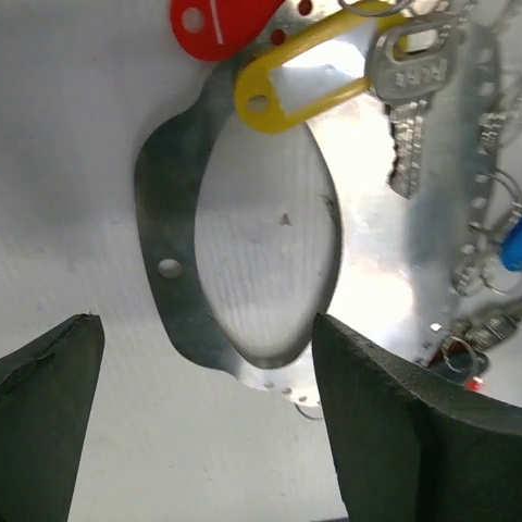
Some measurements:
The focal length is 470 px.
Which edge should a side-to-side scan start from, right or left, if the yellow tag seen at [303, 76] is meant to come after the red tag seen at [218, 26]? Left
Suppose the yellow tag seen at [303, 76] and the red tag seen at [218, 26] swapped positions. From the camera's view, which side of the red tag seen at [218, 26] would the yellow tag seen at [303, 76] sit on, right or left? Left
